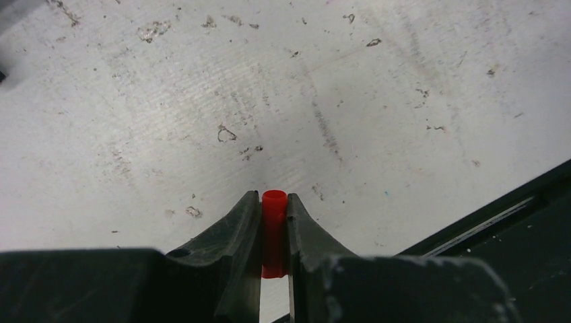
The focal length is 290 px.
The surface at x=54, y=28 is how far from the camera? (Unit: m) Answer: around 0.177m
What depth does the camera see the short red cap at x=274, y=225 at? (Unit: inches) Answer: around 4.8in
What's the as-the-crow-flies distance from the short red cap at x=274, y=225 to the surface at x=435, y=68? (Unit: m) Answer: around 0.175m
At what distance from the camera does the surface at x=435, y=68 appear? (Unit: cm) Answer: around 21.2cm
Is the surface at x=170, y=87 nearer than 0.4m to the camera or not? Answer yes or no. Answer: yes
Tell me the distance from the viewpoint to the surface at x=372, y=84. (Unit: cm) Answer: around 20.8cm
